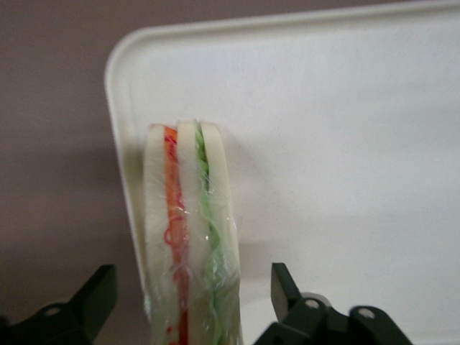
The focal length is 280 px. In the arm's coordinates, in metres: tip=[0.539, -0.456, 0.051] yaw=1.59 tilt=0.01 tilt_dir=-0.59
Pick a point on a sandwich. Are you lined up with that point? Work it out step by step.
Sandwich: at (189, 237)
Going straight down, the gripper lands at: (211, 265)
Offset right in the picture ≈ -0.009 m
Offset up in the picture ≈ 0.024 m
Picture right, in the arm's axes = (cos(yaw), sin(yaw)) = (cos(1.59), sin(1.59)) = (-0.019, 1.000)
Picture up, in the arm's axes = (-sin(yaw), cos(yaw)) = (-1.000, -0.019)
Move = offset right * picture right + offset up * picture up = -0.009 * (-0.019, 1.000) + 0.024 * (-1.000, -0.019) = (-0.024, -0.009) m
Goal = tip + move = (0.539, -0.456) + (-0.024, -0.009) = (0.515, -0.465) m
Distance to move = sqrt((-0.024)^2 + (-0.009)^2) = 0.026 m
Lined up (within 0.02 m)? 0.026 >= 0.02, so no
